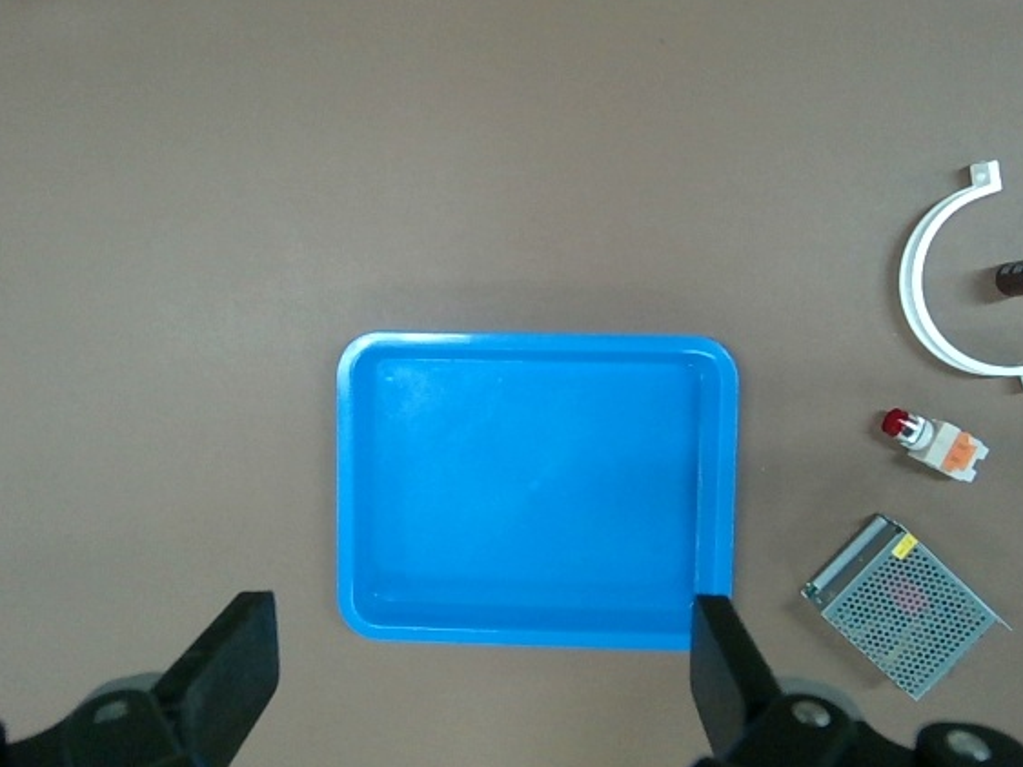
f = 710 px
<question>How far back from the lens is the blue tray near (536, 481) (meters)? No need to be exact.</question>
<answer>0.62 meters.</answer>
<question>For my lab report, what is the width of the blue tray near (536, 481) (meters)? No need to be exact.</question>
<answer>0.33 meters.</answer>
